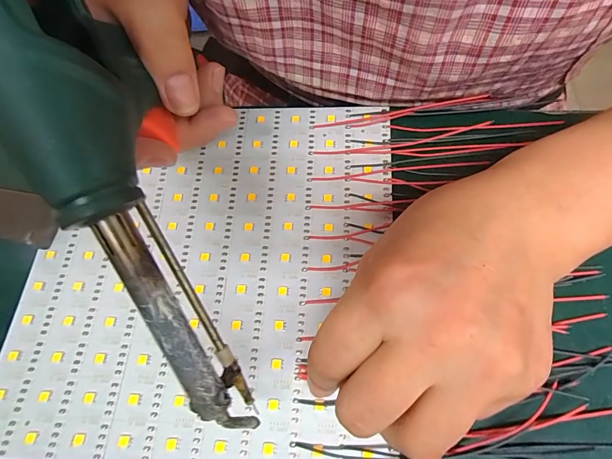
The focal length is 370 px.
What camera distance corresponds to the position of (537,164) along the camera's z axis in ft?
0.483

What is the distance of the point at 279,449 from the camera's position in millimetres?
176

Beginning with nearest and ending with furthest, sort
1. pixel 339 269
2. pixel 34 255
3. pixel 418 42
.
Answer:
1. pixel 418 42
2. pixel 339 269
3. pixel 34 255

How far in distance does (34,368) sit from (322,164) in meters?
0.196

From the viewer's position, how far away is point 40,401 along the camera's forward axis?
0.195 m

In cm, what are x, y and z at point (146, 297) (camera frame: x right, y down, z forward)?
(-5.4, 2.3, 12.8)

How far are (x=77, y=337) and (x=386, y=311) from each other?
17.9cm

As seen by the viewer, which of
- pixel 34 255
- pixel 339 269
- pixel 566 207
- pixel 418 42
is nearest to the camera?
pixel 566 207

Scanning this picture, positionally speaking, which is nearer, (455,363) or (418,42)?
(455,363)

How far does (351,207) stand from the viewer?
0.728 feet

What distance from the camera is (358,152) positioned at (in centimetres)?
23.5

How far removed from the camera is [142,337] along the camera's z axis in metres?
0.204

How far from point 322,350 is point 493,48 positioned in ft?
0.530

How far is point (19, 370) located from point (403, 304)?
0.682ft

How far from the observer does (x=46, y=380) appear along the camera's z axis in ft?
0.655

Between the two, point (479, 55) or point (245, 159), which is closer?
point (479, 55)

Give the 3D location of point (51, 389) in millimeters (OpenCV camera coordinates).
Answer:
(-131, 83, 197)

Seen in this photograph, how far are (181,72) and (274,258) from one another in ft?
0.346

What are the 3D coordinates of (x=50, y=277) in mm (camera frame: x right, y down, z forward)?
(-149, 29, 224)

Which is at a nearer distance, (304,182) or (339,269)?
(339,269)

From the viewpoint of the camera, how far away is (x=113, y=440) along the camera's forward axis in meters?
0.184

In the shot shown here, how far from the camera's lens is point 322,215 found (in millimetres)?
222

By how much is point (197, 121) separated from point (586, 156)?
0.578ft
